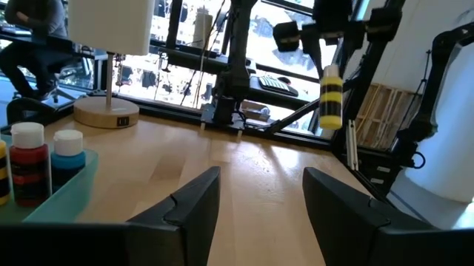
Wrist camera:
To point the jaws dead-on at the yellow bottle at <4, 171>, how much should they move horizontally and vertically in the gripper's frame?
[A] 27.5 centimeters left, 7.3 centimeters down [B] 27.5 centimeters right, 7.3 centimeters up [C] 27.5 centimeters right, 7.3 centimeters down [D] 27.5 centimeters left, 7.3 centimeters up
A

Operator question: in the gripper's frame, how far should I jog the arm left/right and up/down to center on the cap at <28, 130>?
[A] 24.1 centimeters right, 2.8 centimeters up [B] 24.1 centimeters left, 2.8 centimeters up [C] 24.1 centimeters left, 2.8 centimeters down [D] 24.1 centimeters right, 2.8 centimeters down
C

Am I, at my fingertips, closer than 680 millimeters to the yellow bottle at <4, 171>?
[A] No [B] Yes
B

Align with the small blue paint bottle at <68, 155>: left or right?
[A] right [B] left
B

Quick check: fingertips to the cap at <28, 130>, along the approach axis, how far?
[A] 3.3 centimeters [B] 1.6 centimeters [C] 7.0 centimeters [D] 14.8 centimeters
D

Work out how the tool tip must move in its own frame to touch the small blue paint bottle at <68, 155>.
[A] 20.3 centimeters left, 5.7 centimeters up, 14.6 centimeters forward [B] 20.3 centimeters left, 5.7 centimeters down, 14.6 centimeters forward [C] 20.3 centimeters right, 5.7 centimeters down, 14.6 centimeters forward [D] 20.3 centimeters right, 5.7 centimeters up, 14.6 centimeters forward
B

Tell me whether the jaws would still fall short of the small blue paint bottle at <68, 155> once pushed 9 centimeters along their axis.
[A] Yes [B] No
A

